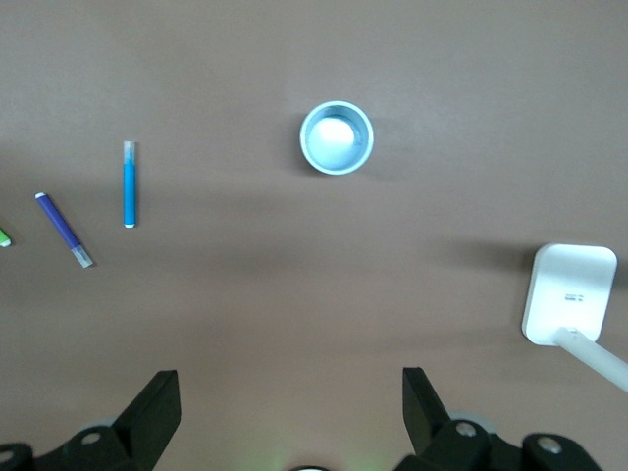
> Tell me how far into the scene the point at [279, 313] sits, measured from the camera.
The point at [279, 313] sits about 626 millimetres away.
> Where along the depth axis is the point at [376, 81], counting from the camera?
Roughly 544 millimetres from the viewpoint.
> How far does the point at [391, 401] lie from the point of view of this shot?
Maybe 659 millimetres.
